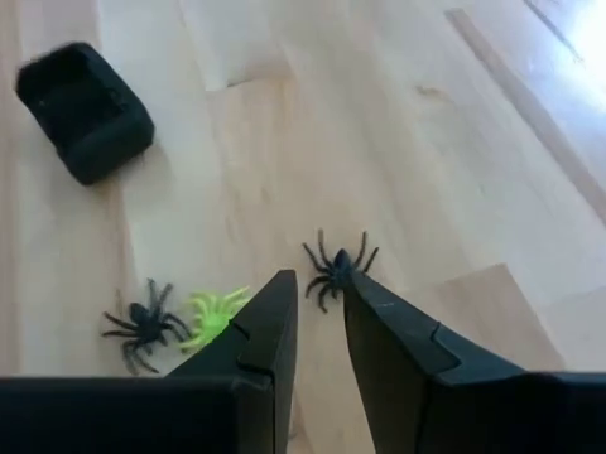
Prompt: In a photo editor, should I drag the black spider @ (336,270) right or left to bring it horizontally closer to the green spider @ (219,308)?
Response: left

Prompt: In image pixel coordinates, with x growing rightward, does the green spider @ (219,308) have a larger x value than the black spider @ (336,270)?
Response: no

